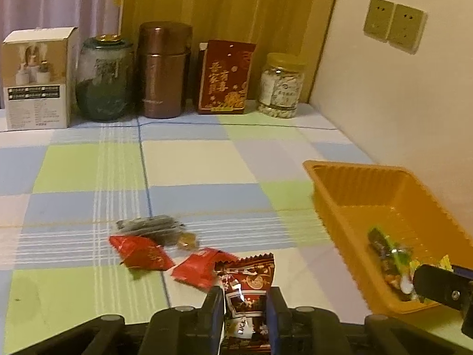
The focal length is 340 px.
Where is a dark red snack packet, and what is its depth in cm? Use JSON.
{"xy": [138, 251], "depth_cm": 34.2}
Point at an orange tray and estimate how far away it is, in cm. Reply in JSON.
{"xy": [354, 198], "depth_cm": 52.5}
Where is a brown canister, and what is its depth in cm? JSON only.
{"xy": [163, 46], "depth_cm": 59.0}
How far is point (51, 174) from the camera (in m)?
0.468
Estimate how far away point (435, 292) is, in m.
0.165
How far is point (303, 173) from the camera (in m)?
0.590
